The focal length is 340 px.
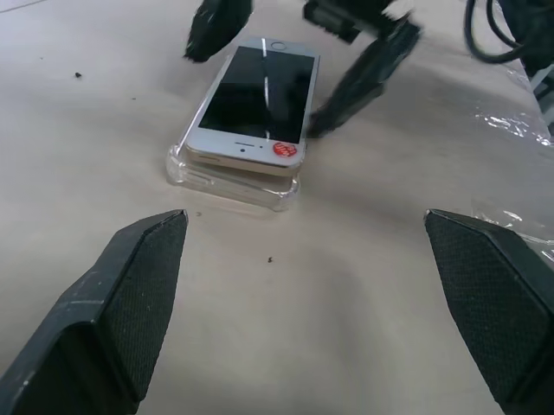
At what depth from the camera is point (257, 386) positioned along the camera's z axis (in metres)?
0.102

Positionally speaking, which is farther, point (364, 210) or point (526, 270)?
point (364, 210)

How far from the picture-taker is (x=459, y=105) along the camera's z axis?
24.7 cm

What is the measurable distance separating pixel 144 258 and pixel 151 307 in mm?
12

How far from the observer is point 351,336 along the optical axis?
0.386ft

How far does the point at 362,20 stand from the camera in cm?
17.6

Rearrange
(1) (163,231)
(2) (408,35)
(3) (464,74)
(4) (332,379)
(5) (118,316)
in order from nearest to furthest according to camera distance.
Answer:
(5) (118,316)
(1) (163,231)
(4) (332,379)
(2) (408,35)
(3) (464,74)

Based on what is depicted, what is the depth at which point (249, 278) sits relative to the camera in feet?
0.415

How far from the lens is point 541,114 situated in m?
0.267

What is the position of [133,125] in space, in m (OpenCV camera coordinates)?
(-0.073, -0.042, 0.172)

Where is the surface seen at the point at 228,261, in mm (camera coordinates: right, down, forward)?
(-19, 20, 130)

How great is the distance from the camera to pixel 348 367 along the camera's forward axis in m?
0.111

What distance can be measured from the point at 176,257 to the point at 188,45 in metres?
0.126

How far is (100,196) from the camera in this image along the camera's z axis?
13.9cm

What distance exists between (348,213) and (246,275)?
5.9 cm

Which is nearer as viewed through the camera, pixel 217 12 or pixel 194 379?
pixel 194 379

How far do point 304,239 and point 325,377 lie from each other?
5.5 centimetres
